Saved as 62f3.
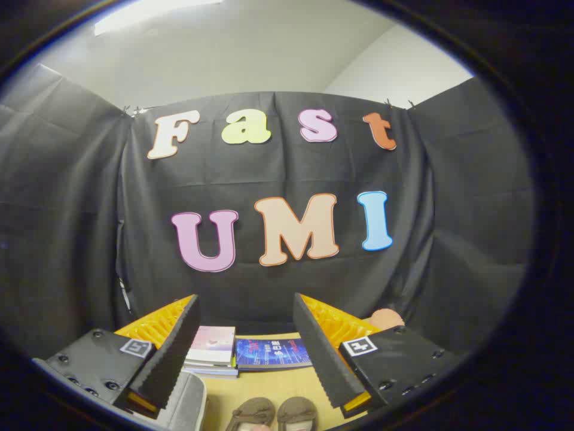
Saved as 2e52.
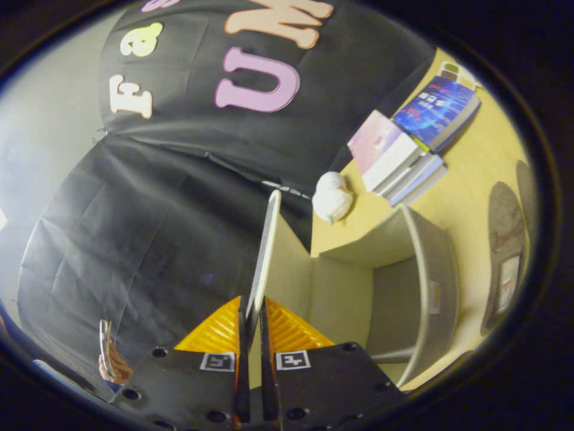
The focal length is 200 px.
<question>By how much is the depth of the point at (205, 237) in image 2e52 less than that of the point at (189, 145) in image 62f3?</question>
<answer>0.150 metres</answer>
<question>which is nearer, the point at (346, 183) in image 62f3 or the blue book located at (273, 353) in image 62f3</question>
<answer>the blue book located at (273, 353) in image 62f3</answer>
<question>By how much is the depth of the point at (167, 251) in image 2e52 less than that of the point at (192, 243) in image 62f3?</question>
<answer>0.209 metres</answer>
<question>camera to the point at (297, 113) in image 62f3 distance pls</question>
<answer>0.888 metres</answer>
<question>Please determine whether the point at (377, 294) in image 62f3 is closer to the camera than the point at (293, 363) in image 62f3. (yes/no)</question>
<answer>no</answer>
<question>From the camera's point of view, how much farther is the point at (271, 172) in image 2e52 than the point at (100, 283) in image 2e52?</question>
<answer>0.518 metres</answer>
